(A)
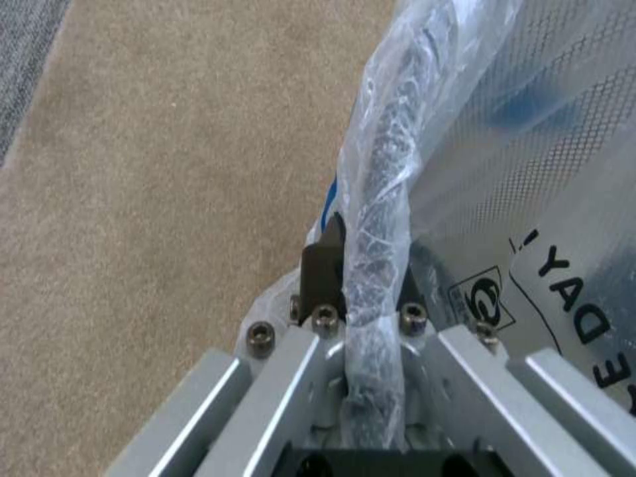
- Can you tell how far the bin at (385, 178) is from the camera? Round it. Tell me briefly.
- That's 10cm.
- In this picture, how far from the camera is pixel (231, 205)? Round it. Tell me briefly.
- Around 36cm.
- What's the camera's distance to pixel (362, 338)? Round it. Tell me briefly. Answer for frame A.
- Maybe 10cm.
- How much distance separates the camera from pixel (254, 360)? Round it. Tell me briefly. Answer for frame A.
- Its depth is about 9cm.
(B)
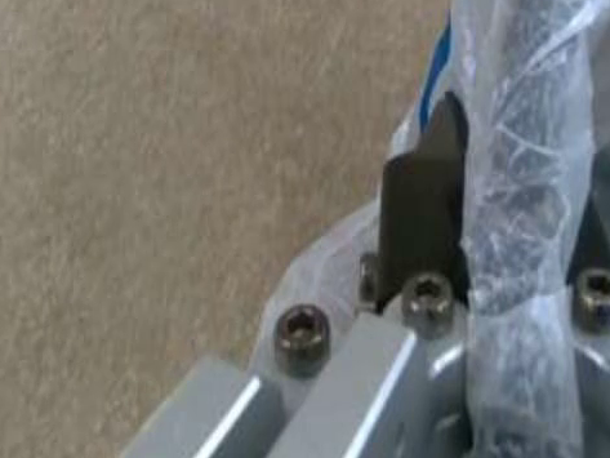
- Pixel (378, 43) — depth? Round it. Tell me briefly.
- Pixel (378, 43) sits about 37cm away.
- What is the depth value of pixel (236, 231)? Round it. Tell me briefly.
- About 35cm.
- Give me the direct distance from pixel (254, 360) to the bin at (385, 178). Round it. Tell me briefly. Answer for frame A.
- My estimate is 6cm.
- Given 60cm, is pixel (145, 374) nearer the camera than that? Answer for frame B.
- Yes.
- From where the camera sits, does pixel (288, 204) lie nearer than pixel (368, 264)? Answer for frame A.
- No.
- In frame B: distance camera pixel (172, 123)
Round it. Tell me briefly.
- Approximately 36cm.
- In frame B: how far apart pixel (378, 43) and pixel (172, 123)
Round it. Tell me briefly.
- roughly 12cm
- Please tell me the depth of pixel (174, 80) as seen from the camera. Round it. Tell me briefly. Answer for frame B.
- 37cm, roughly.
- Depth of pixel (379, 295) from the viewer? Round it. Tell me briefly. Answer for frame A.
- 10cm, roughly.
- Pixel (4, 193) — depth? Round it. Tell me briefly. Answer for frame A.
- 33cm.
